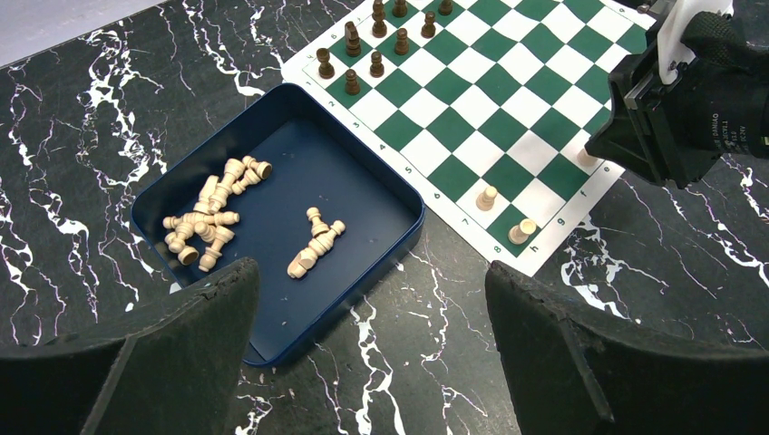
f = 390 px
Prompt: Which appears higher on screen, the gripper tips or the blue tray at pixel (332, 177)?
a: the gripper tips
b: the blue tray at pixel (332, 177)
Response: b

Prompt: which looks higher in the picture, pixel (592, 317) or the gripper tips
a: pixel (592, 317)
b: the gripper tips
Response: b

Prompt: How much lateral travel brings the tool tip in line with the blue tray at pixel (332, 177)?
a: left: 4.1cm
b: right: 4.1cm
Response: a

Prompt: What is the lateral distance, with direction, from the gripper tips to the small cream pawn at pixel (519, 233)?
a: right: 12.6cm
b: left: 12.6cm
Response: a

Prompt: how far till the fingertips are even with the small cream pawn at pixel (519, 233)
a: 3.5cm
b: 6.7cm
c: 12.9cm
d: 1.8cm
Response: c

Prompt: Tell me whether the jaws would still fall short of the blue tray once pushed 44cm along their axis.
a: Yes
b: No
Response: b

